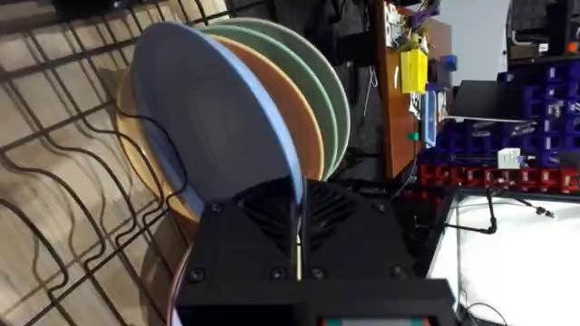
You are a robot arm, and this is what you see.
- distance from camera to point (291, 46), in meters?
- 0.26 m
- Between the orange plate seen at (304, 125) and point (534, 148), how far is it, in meters?
- 3.10 m
- Identify the one closer to the camera: point (425, 195) or the orange plate seen at (304, 125).
- the orange plate seen at (304, 125)
- How far is point (96, 142) located from point (365, 95), in meters?
- 2.75 m
- Give me the range from the camera to point (320, 23). In meters, please.
- 2.22 m
- Which of the two, point (530, 207) or point (365, 95), is further from the camera?
- point (365, 95)
- whether point (534, 148) is farther from the viewer than point (96, 142)
(yes/no)
- yes
